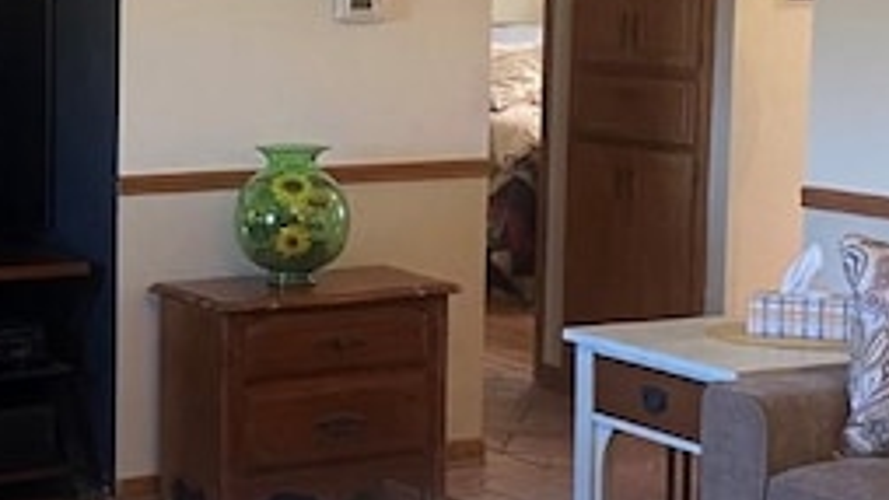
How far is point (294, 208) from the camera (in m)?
5.410
